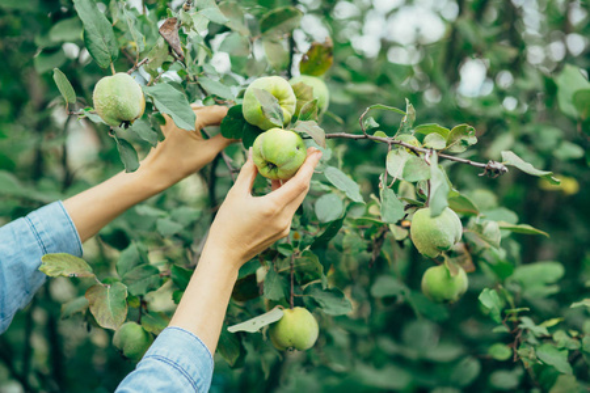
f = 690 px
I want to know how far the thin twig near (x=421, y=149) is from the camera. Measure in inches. about 34.2 inches
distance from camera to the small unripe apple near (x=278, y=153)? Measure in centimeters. about 87.5 centimeters
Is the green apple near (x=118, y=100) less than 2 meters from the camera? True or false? true
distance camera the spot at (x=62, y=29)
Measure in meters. about 1.208 meters
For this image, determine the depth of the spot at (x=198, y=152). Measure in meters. about 1.099 meters
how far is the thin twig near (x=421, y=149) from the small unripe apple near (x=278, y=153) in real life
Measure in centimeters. about 18.0 centimeters
